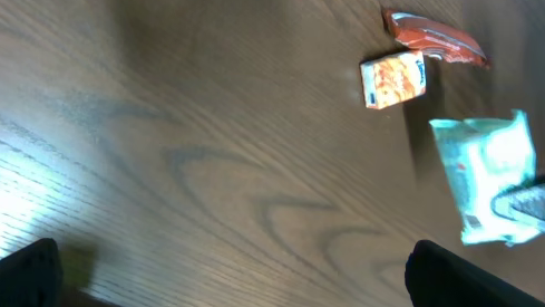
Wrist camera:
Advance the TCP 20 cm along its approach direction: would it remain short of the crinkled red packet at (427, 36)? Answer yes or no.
yes
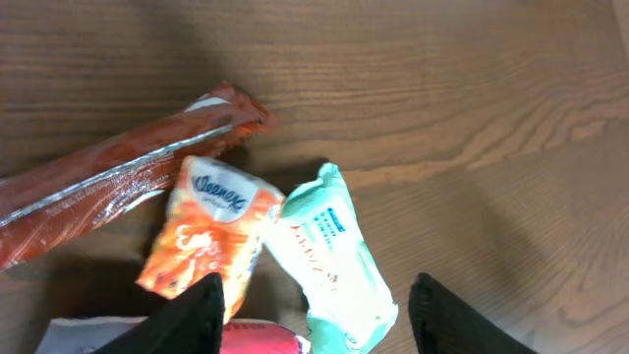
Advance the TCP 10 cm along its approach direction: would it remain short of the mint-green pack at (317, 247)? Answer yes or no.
no
